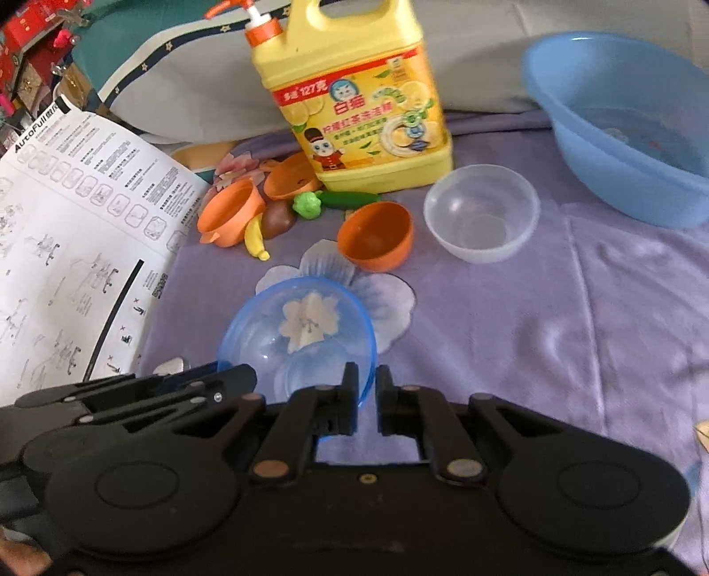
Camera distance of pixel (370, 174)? Approx. 31.7 cm
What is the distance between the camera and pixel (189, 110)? Approx. 39.7 cm
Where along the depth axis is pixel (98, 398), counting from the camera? Approx. 12.6 cm
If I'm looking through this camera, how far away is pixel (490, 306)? Approx. 23.6 cm
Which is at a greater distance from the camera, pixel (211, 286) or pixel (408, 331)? Pixel (211, 286)
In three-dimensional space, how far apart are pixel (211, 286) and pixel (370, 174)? Approx. 22.5 cm
